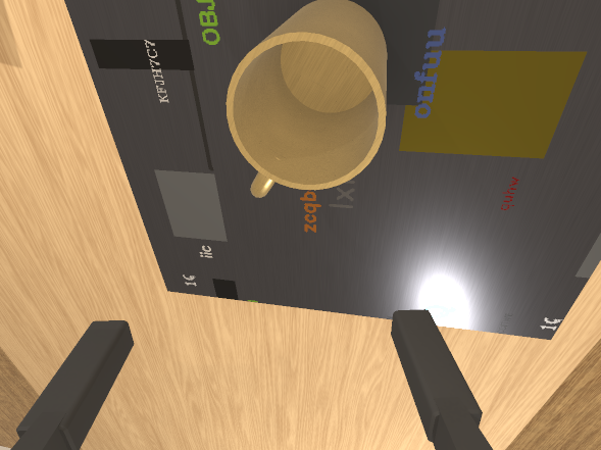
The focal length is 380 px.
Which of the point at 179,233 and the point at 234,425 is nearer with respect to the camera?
the point at 179,233

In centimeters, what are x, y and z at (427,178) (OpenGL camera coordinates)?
(9.1, 3.4, -27.0)

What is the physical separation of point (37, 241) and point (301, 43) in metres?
0.350

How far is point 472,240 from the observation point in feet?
0.967

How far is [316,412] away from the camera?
0.508 metres

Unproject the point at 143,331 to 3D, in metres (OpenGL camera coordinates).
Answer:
(-0.195, -0.132, -0.464)

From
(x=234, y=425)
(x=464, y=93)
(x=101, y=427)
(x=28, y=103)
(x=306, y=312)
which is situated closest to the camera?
(x=464, y=93)

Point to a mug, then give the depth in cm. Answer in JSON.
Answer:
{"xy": [311, 98], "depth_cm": 24.7}

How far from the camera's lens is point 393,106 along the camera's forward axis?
9.61 inches

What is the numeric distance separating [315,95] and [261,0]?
0.062m

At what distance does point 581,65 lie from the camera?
0.212 m

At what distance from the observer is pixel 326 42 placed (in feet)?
0.458

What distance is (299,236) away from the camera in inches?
12.78

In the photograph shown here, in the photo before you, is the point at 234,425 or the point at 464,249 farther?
the point at 234,425

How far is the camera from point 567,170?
0.249m

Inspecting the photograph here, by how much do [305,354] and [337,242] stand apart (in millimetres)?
175

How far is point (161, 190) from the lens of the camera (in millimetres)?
322

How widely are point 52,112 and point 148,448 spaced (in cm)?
67.3
